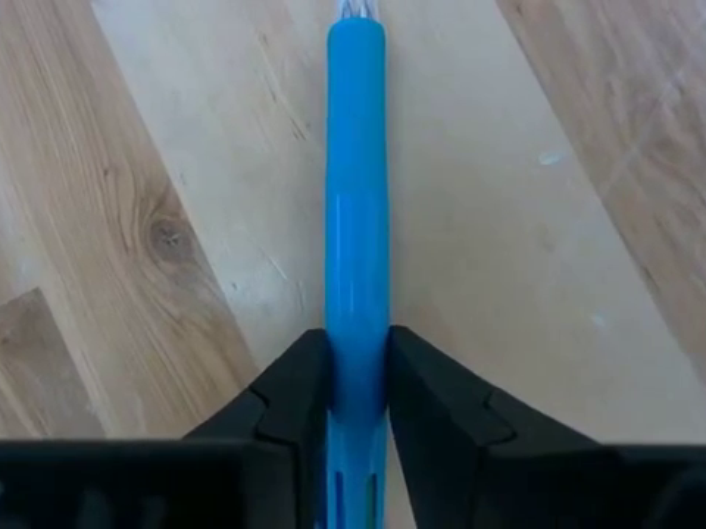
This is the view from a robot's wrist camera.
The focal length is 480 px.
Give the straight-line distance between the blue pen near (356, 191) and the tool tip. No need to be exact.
Around 4 centimeters

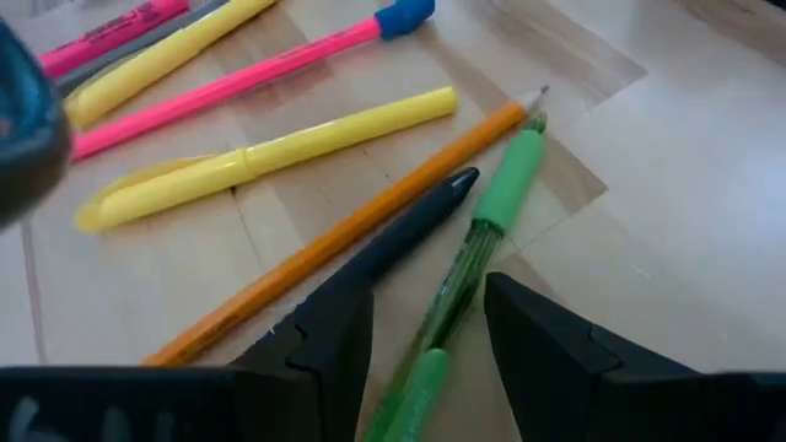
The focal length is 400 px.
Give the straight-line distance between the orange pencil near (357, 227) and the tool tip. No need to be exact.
Around 3 centimeters

